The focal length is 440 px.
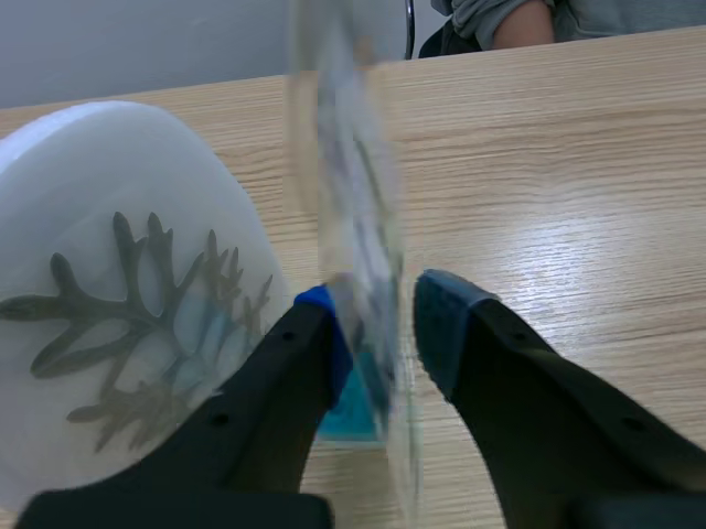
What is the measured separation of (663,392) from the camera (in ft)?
0.615

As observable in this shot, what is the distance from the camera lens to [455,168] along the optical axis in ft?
0.861

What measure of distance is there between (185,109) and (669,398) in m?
0.341

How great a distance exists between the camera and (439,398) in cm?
19.6

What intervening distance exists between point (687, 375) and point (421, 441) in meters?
0.121

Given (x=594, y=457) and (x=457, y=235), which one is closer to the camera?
(x=594, y=457)

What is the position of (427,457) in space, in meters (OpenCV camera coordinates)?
(0.030, 0.079, 0.185)

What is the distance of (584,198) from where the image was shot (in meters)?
0.241

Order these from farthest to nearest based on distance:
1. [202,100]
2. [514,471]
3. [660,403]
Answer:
[202,100], [660,403], [514,471]

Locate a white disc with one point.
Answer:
[122,209]

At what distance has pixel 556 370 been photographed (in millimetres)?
87

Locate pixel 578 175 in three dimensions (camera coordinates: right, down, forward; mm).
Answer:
(129, -56, 250)

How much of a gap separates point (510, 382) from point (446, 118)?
0.226 m

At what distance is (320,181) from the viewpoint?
0.883 ft

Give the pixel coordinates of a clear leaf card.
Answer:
(343, 166)

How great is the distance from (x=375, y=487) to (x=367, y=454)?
0.044ft

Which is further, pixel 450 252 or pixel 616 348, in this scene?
pixel 450 252

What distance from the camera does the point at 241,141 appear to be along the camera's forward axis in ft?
0.966

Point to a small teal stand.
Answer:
[350,412]

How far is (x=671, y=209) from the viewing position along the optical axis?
0.232 metres
